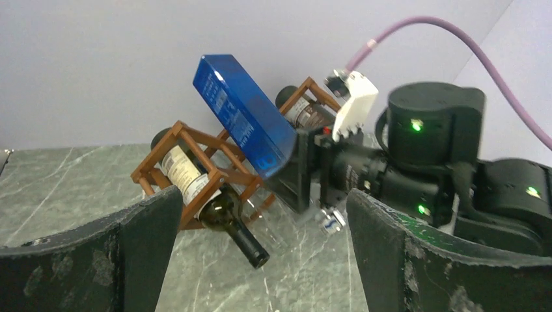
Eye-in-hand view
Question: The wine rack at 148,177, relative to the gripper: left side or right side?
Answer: For the wine rack at 148,177, it's left.

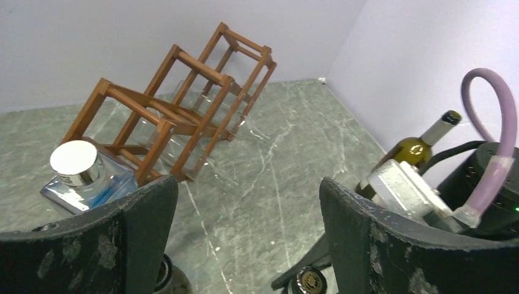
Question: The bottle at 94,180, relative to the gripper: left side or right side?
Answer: For the bottle at 94,180, it's left.

